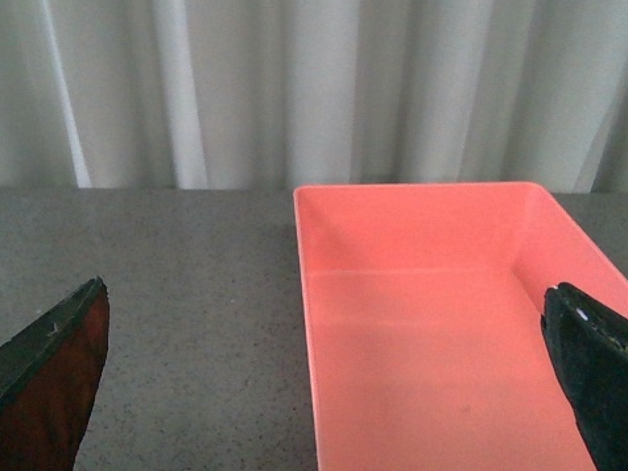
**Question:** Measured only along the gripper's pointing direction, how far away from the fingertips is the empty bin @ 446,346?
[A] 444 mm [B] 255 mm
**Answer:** [B] 255 mm

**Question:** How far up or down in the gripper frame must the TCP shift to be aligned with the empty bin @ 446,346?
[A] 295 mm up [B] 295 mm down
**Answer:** [B] 295 mm down

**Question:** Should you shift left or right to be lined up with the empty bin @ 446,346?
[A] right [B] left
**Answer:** [A] right

